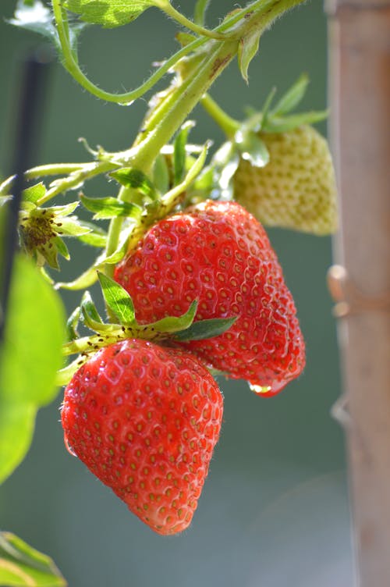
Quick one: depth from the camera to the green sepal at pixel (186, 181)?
about 25.7 centimetres
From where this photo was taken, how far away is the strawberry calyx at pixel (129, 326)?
about 24.6 centimetres
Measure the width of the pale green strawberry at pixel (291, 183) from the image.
about 2.3 centimetres
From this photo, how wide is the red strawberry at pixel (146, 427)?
about 2.7 centimetres
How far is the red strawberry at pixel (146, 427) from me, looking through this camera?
about 23.7 centimetres
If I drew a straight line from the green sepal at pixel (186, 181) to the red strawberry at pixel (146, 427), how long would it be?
about 4.8 centimetres
